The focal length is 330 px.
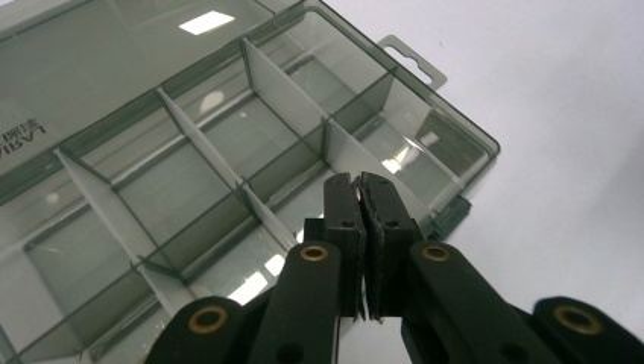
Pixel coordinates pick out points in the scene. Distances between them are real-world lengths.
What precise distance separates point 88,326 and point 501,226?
19.7cm

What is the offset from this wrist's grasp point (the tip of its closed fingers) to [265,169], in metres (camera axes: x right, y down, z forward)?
(-0.033, -0.013, 0.024)

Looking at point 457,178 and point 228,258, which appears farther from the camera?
point 457,178

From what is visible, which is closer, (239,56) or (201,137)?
(201,137)

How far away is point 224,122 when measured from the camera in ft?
0.624

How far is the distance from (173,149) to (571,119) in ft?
0.794

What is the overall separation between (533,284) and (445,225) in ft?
0.214

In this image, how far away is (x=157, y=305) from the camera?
5.91 inches

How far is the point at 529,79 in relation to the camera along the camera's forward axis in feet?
0.714

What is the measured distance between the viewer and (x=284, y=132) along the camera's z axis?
191 millimetres

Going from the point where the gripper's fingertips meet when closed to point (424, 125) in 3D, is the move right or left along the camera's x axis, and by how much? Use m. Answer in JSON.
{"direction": "right", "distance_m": 0.045}

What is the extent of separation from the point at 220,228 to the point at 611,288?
19.7 centimetres

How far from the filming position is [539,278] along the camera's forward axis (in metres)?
0.167

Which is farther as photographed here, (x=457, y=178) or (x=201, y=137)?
(x=457, y=178)

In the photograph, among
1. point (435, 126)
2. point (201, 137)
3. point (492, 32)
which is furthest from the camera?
point (492, 32)

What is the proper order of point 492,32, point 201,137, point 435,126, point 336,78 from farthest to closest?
point 492,32, point 336,78, point 435,126, point 201,137

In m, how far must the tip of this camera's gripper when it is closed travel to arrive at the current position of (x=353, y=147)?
0.042

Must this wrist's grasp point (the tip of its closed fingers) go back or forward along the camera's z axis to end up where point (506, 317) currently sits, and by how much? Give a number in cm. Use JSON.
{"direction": "back", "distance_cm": 6.2}

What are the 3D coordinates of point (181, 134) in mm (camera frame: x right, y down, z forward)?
(-79, -27, 184)

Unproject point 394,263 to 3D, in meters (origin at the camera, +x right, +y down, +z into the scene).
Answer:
(0.016, 0.018, 0.074)

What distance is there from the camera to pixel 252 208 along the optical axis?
0.158m

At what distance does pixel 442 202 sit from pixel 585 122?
0.143m

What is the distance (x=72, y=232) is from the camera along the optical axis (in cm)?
16.0

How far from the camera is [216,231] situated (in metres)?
0.150

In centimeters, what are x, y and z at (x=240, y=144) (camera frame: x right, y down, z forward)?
(-4.6, -2.1, 18.6)

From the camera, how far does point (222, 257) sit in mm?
160

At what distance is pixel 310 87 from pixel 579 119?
0.562 ft
